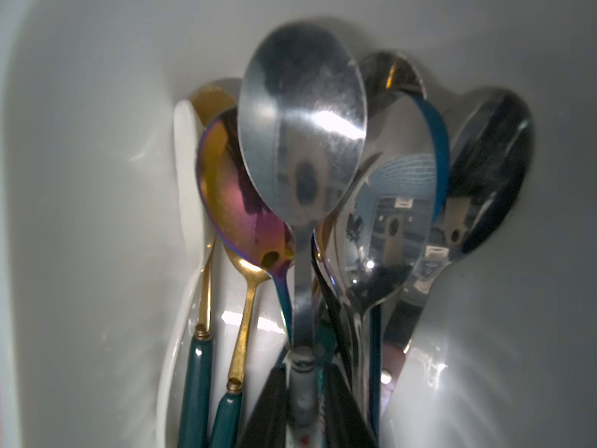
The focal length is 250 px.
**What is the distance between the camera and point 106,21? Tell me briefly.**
That's 0.057 m.

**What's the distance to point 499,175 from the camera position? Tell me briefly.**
I'd say 0.086 m.

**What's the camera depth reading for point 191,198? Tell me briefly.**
Looks like 0.093 m.

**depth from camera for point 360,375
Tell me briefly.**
It's 0.097 m away.

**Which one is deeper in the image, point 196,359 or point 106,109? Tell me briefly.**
Point 196,359.

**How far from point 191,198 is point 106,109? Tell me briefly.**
0.035 m

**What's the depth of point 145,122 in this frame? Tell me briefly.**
0.080 m from the camera.

